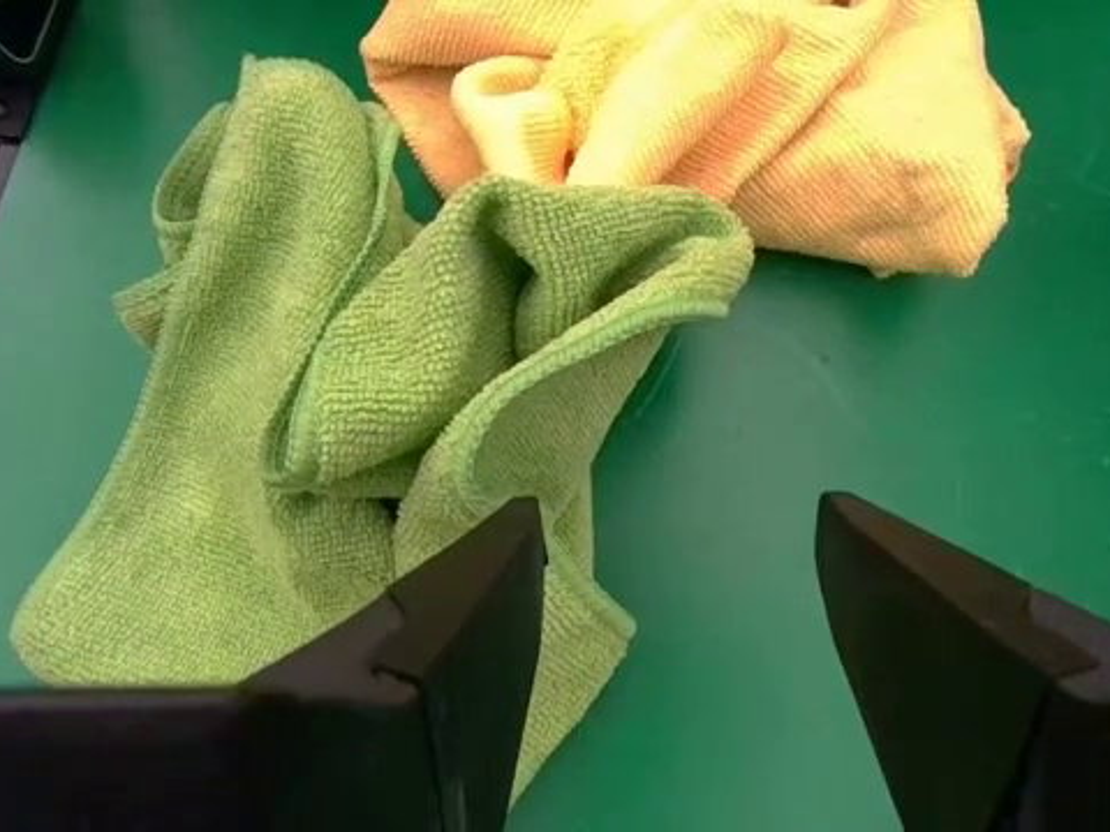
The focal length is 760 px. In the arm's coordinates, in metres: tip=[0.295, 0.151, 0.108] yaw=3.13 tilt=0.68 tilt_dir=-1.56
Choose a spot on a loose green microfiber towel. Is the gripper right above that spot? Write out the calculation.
Loose green microfiber towel: pixel (368, 396)
Where the gripper would land: (648, 599)
Error right in the picture ~ -0.060 m
Error up in the picture ~ 0.036 m
Picture right, in the arm's axes = (cos(yaw), sin(yaw)) = (cos(3.13), sin(3.13)) = (-1.000, 0.012)
Picture up, in the arm's axes = (-sin(yaw), cos(yaw)) = (-0.012, -1.000)
Move = error right * picture right + error up * picture up = -0.060 * (-1.000, 0.012) + 0.036 * (-0.012, -1.000) = (0.060, -0.037) m
Goal = tip + move = (0.295, 0.151) + (0.060, -0.037) = (0.355, 0.114) m
Length of the move = sqrt(0.060**2 + (-0.037)**2) = 0.070 m
Lined up (within 0.02 m)? 0.070 >= 0.02, so no
